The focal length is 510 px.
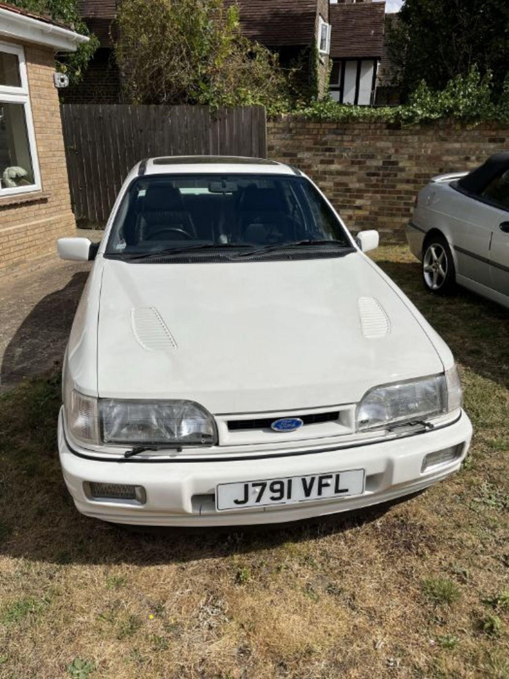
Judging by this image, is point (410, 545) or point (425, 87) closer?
point (410, 545)

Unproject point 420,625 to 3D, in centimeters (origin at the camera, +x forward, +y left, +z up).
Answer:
(202, -65, -113)

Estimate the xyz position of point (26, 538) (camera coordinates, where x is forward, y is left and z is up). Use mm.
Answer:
(2424, 1075, -939)

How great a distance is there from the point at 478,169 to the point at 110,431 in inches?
192

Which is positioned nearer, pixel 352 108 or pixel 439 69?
pixel 352 108

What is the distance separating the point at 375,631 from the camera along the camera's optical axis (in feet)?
6.57

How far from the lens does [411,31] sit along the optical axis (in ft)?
44.1

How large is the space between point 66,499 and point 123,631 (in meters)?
0.89

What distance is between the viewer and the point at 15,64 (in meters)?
6.85

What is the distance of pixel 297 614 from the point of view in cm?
207

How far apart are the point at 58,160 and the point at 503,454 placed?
734 cm

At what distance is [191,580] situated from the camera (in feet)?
7.29

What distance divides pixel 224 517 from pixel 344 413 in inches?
24.3

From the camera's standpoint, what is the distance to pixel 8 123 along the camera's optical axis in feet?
23.5

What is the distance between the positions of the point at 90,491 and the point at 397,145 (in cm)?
775

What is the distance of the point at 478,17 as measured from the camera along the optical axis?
12.2m

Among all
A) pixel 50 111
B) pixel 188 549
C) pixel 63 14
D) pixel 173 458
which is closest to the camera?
pixel 173 458

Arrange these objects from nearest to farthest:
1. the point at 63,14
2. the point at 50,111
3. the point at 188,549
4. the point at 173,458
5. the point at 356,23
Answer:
the point at 173,458 → the point at 188,549 → the point at 50,111 → the point at 63,14 → the point at 356,23

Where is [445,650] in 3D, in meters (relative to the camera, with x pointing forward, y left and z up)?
(1.92, -0.71, -1.16)

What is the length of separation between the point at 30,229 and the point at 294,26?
11848mm

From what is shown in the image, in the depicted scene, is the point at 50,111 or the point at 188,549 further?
the point at 50,111

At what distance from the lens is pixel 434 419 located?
217cm

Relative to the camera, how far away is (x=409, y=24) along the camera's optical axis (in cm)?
1362
